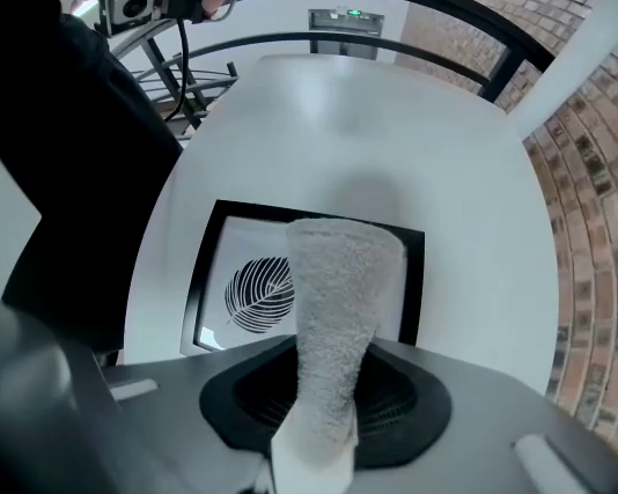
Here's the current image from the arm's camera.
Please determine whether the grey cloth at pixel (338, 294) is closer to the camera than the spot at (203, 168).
yes
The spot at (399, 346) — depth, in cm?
It's about 7.6 centimeters away.
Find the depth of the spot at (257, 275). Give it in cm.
The camera is 15.3 centimeters from the spot at (257, 275).
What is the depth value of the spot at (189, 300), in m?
0.154 meters or so.
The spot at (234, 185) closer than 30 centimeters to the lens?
yes
